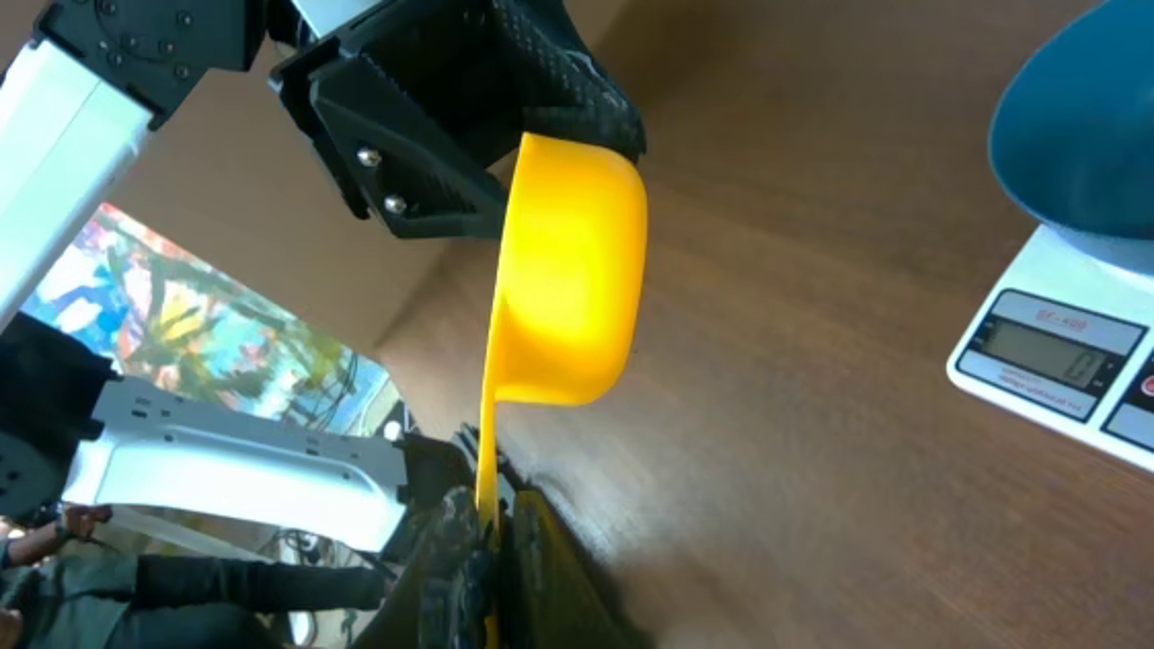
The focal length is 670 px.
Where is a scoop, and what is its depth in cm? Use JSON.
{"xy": [575, 218], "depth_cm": 13.4}
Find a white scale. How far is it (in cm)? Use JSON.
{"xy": [1058, 358], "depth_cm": 34.9}
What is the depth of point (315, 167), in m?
0.937
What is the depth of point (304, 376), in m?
2.716
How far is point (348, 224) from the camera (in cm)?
97.6
